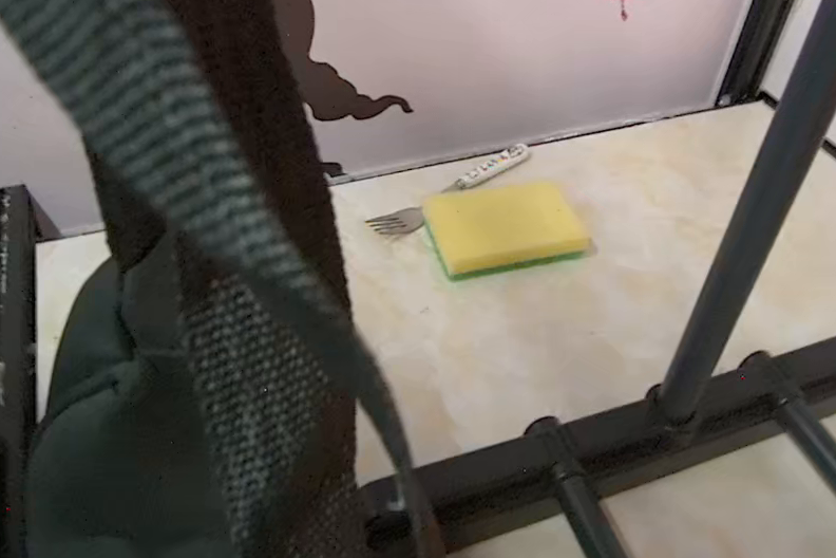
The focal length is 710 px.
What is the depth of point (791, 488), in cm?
43.3
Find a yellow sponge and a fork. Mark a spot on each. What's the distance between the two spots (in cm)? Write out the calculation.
Yellow sponge: pixel (507, 226), depth: about 55.4 cm
Fork: pixel (401, 222), depth: about 57.3 cm
Gap in the image plane: about 8.4 cm
Depth gap = 57.3 - 55.4 = 1.9 cm
Total distance = sqrt(gap in the image plane^2 + depth gap^2) = sqrt(8.4^2 + 1.9^2) = 8.6 cm
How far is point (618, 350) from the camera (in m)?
0.50
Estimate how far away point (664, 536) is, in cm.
40.2
